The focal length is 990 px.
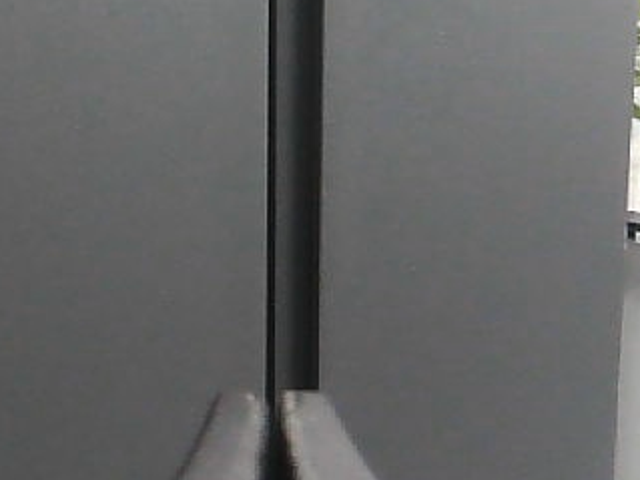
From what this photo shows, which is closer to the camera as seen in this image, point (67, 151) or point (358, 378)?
point (67, 151)

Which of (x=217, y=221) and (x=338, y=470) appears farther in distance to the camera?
(x=217, y=221)

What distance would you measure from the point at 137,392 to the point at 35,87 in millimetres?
214

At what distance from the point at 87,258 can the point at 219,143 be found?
0.403ft

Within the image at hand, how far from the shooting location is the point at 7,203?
581 millimetres

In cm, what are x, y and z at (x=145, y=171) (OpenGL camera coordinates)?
(-11.4, 4.5, -64.0)

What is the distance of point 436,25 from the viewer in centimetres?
76.3

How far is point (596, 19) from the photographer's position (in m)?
0.866

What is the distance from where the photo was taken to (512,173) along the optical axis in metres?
0.846

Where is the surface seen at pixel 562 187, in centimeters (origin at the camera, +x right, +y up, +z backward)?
(21.4, 4.7, -88.4)

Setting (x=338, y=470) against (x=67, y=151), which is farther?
(x=67, y=151)

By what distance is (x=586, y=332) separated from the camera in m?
0.941

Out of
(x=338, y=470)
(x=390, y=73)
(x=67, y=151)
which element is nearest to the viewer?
(x=338, y=470)

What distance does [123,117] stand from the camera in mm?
622

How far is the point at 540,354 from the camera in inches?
35.74

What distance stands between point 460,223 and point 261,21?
25.0cm

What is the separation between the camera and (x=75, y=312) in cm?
62.0

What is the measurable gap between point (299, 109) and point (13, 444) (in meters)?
0.306

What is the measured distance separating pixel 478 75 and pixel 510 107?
0.048m

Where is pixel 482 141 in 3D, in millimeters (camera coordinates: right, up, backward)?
(133, 81, -817)

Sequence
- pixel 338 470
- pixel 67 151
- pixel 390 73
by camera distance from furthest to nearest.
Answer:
pixel 390 73, pixel 67 151, pixel 338 470

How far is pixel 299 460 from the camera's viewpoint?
0.313 ft

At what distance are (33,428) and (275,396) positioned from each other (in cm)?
15.5
